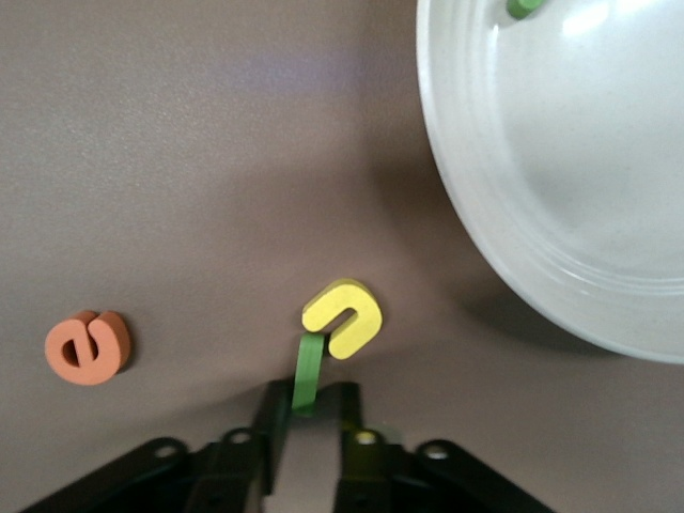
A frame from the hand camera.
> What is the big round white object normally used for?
It is normally used for serving or holding food.
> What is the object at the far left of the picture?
It is an orange toy letter, shaped like a lowercase "e".
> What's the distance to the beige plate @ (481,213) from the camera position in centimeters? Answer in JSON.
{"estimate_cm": 12.1}
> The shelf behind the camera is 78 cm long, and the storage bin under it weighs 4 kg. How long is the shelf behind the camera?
The shelf behind the camera is 78 cm long.
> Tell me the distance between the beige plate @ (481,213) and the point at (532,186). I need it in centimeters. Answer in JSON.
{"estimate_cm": 3.0}
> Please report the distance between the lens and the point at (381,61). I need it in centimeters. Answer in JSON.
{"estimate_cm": 13.1}
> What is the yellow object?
A curved, hook-shaped piece
